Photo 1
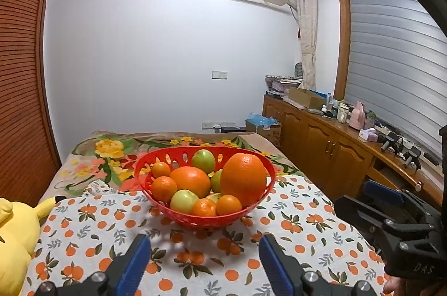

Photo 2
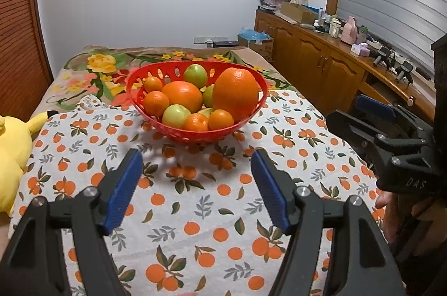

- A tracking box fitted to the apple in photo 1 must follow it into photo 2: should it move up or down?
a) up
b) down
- a)
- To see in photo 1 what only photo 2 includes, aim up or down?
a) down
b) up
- a)
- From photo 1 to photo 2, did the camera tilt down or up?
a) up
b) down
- b)
